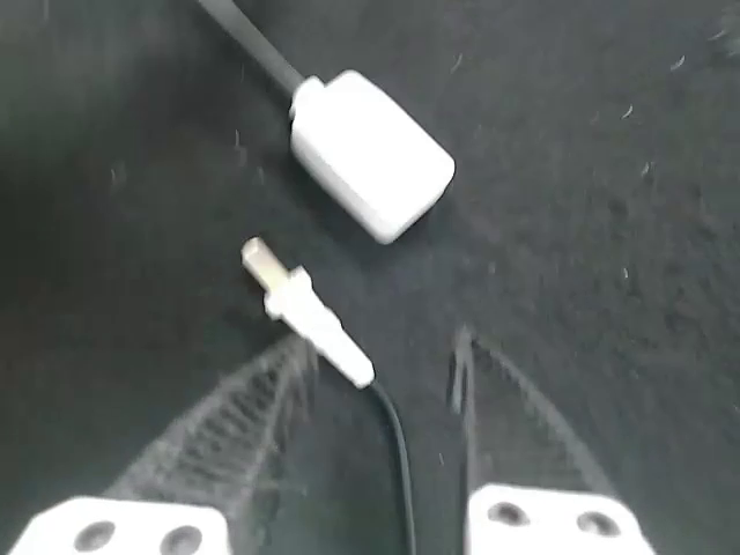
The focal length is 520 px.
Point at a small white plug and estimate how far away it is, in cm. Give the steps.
Location: (365, 150)
Endpoints: (324, 187), (401, 109)
Size in pixels = √((401 - 324)² + (187 - 109)²) = 110 px
True size ≈ 3.4 cm
Depth = focal length × true size / size in pixels = 520 × 3.4 / 110 = 16.1 cm
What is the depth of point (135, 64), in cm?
16.8
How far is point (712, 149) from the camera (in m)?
0.211
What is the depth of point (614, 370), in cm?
18.0
